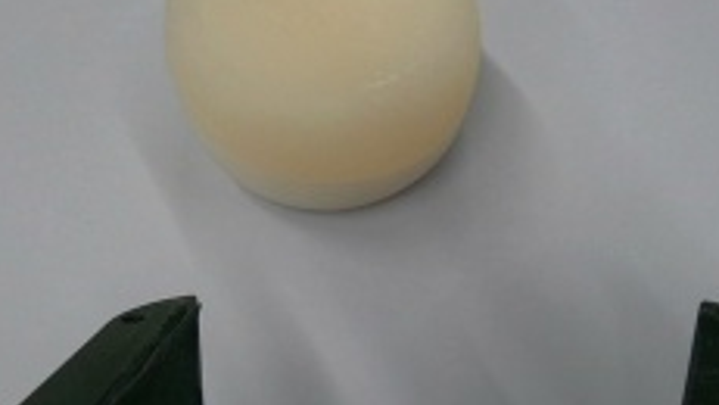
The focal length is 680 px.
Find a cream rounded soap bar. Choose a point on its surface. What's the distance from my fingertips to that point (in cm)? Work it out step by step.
Where the fingertips would meet: at (429, 325), depth ≈ 11.2 cm
Cream rounded soap bar: at (325, 35), depth ≈ 13.0 cm
Forward = object depth − fingertip depth = 13.0 − 11.2 = 1.8 cm
Right of the fingertips ≈ -1.8 cm
Down from the fingertips ≈ -5.5 cm
Distance = √(forward² + right² + down²) = √(1.8² + (-1.8)² + (-5.5)²) = 6.1 cm
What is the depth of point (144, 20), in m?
0.178
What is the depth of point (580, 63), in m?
0.169
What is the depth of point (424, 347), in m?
0.141
